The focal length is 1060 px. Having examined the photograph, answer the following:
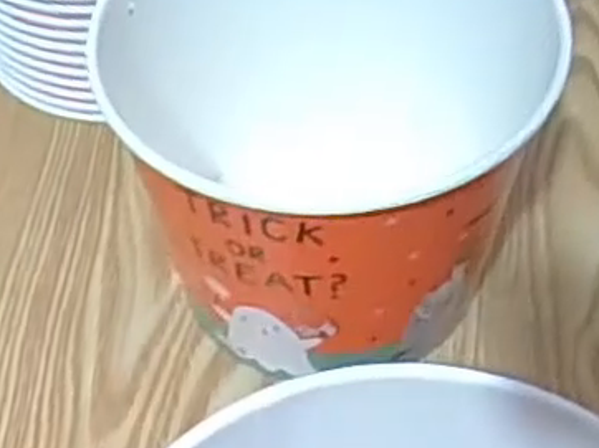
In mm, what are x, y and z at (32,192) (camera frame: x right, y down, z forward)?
(-128, -15, 502)

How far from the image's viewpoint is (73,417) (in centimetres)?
42.4

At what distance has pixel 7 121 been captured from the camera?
1.745 ft

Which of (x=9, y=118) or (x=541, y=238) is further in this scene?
(x=9, y=118)

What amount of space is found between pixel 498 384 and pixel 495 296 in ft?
0.60

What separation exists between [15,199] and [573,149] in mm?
267

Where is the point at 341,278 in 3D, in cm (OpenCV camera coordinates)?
(1.4, 1.9, 36.0)

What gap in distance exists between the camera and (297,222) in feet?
1.09

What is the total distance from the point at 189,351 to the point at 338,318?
0.282 feet

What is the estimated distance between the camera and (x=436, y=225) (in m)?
0.35

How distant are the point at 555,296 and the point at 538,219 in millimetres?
43

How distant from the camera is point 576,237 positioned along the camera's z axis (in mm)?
475

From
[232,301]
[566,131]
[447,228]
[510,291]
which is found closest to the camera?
[447,228]

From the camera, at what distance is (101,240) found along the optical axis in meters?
0.48

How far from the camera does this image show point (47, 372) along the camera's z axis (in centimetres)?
43.9

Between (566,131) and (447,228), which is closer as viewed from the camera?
(447,228)

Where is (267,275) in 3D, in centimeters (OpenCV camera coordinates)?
(-1.1, 1.8, 36.5)

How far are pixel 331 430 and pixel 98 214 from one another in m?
0.24

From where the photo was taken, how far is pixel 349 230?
33.6cm

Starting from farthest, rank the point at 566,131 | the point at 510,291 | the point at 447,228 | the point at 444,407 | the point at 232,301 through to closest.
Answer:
the point at 566,131 → the point at 510,291 → the point at 232,301 → the point at 447,228 → the point at 444,407

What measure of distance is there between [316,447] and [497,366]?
0.539 ft

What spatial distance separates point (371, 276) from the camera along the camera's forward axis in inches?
14.32

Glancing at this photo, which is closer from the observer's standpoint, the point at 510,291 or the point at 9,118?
the point at 510,291
